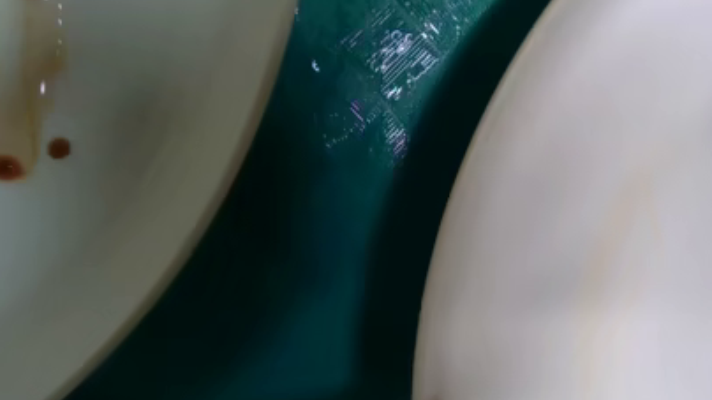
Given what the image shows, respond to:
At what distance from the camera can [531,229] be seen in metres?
0.096

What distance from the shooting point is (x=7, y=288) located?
0.283ft

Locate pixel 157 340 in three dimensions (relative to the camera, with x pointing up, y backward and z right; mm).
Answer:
(-23, -97, -32)

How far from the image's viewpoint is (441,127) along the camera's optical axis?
0.096 meters

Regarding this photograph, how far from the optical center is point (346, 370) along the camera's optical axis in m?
0.101

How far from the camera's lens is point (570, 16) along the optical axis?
0.092 m

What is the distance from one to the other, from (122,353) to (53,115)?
0.126ft

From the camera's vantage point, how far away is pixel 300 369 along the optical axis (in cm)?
10.0

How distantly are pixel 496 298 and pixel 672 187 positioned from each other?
3.9cm

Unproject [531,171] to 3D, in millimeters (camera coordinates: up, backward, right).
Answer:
(5, -95, 30)

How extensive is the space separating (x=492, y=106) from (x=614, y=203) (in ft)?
0.094

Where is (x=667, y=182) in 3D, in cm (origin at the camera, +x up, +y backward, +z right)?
(0.3, -9.9, 5.7)

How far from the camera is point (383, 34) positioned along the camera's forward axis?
0.094 meters

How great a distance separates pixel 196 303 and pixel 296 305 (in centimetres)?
1.6

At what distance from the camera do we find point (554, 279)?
0.320 feet

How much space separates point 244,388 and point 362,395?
2.1 cm

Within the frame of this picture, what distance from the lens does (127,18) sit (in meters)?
0.082

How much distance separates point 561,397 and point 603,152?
46 mm
